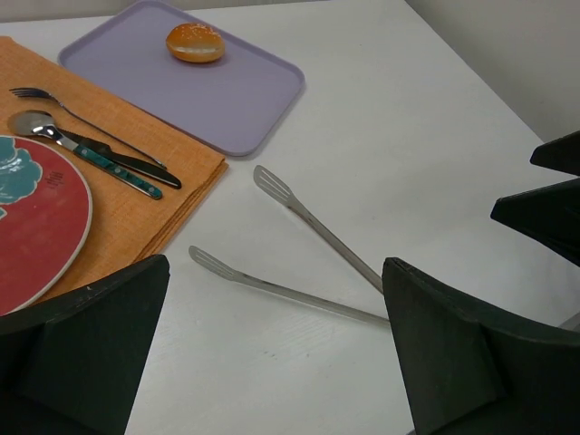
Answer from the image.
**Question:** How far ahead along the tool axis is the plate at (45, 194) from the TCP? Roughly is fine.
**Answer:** About 169 mm.

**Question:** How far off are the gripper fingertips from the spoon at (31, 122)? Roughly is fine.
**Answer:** About 415 mm.

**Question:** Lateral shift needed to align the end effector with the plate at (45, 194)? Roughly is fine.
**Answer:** Left 243 mm.

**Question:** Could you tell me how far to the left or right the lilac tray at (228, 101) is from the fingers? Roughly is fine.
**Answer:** Left 78 mm.

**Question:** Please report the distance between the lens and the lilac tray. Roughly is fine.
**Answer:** About 509 mm.

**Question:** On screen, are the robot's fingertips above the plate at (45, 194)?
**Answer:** No.

